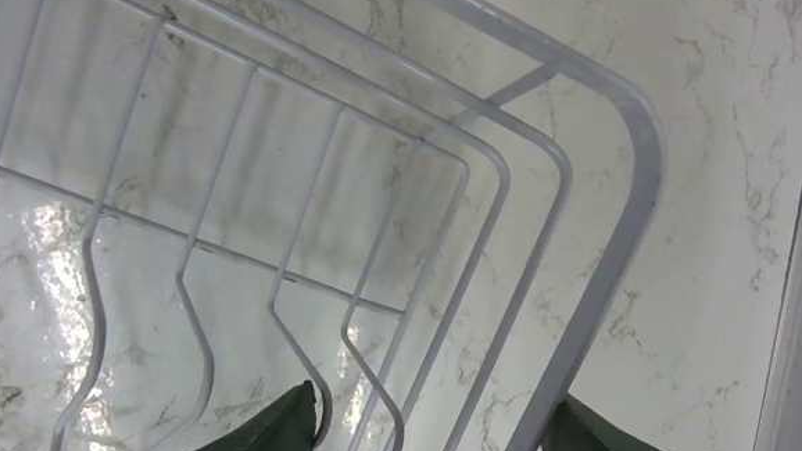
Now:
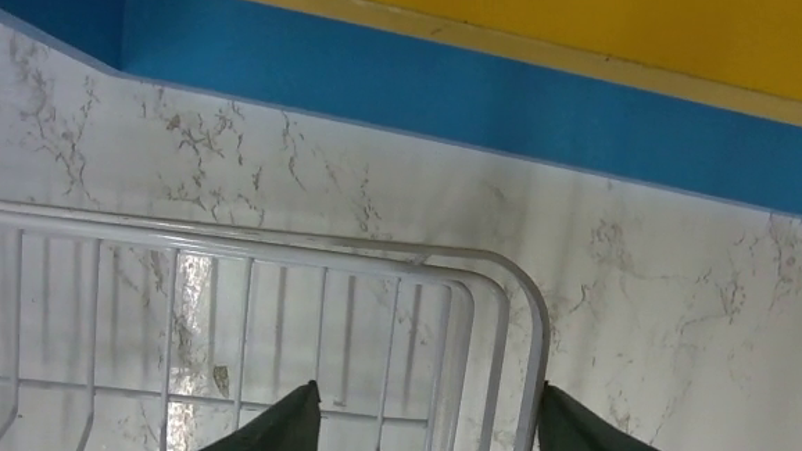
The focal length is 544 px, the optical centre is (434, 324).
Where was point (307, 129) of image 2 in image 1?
out of view
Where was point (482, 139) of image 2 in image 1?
out of view
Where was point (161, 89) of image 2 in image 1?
out of view
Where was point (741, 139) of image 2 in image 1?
out of view
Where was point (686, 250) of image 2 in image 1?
out of view
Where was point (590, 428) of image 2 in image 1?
on the gripper
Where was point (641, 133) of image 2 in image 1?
out of view
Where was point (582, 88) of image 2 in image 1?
out of view
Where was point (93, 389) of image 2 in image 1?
out of view
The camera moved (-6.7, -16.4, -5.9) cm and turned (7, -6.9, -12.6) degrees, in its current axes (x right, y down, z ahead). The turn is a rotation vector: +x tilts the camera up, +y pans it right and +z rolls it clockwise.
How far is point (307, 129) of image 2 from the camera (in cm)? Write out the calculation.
Match in image 1: out of view, so can't triangulate
Depth by eye ~ 22.9 cm
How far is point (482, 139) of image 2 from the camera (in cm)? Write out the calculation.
Match in image 1: out of view, so can't triangulate
Depth by eye ~ 22.5 cm
